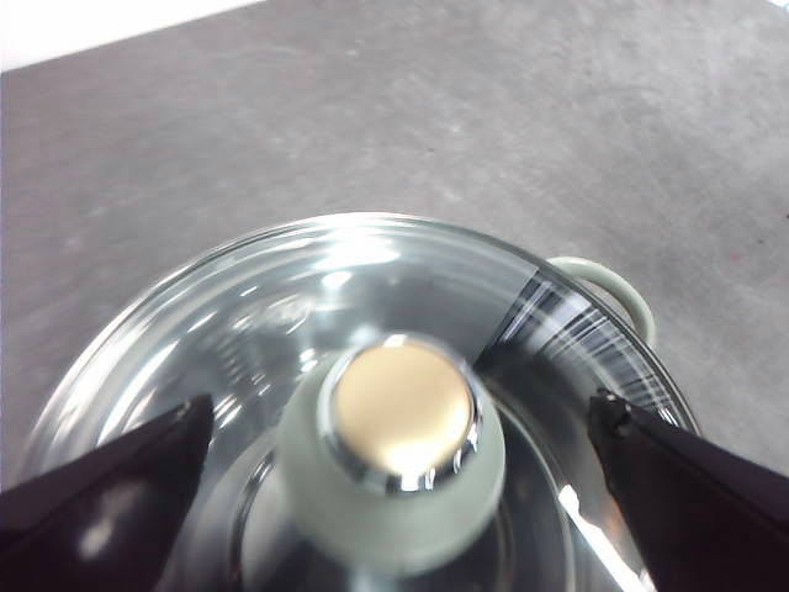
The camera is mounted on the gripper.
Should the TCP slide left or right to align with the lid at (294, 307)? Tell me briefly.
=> To grasp the lid at (294, 307), the jaws have to slide left.
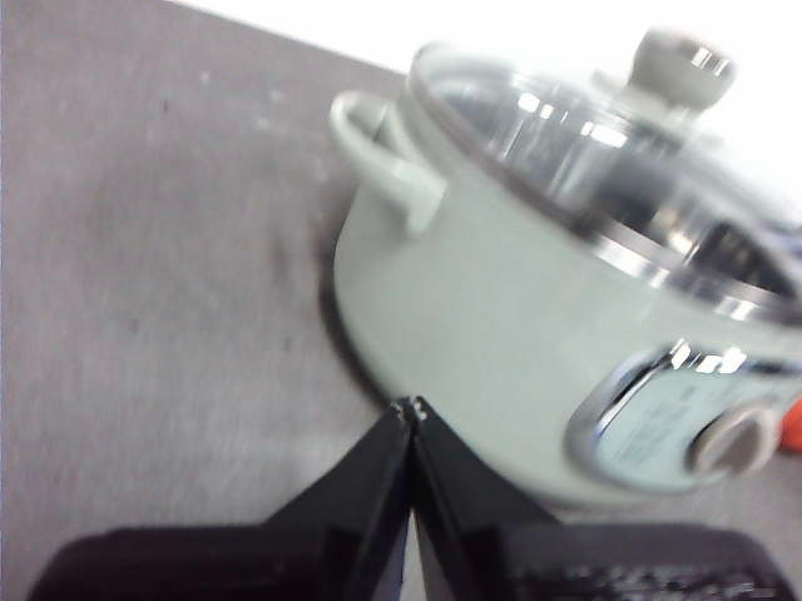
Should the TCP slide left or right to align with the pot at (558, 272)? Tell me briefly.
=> To grasp the pot at (558, 272), the jaws have to slide right.
